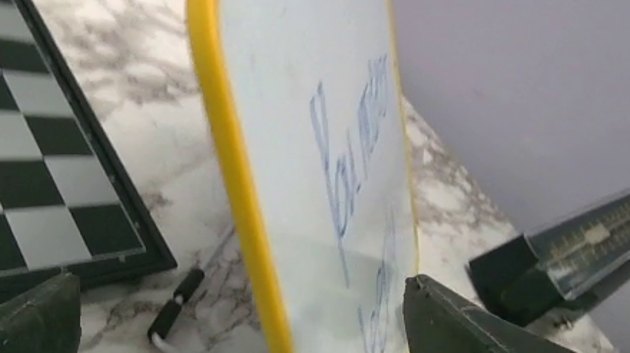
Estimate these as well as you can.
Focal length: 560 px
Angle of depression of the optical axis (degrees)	28°
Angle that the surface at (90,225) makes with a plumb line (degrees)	89°
